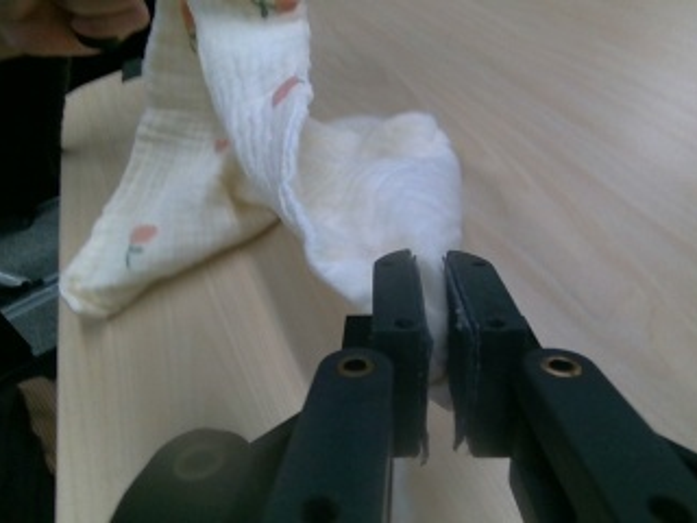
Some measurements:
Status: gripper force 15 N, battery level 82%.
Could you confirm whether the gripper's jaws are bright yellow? No, the gripper's jaws are black.
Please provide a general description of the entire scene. A dark two-jawed gripper reaches over a light wood-grained surface towards a crinkled, pale fabric item decorated with small reddish motifs. Part of a hand is visible in the upper left corner, and a darker area lies beyond the left edge of the surface.
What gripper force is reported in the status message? 15 N
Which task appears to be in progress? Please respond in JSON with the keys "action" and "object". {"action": "grasping or handling", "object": "pale patterned cloth"}
depth of the table at pixel <632, 197>
[cm] Don't use digits. Twenty-three centimetres
